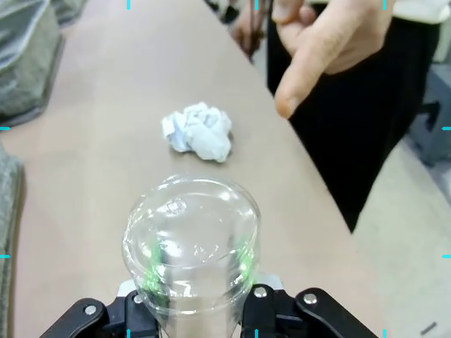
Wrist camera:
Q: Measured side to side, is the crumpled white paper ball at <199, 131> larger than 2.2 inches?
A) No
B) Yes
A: A
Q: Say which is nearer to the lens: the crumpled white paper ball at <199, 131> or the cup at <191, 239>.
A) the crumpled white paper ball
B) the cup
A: B
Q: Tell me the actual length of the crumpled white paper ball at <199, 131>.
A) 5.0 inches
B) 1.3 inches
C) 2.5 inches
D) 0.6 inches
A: C
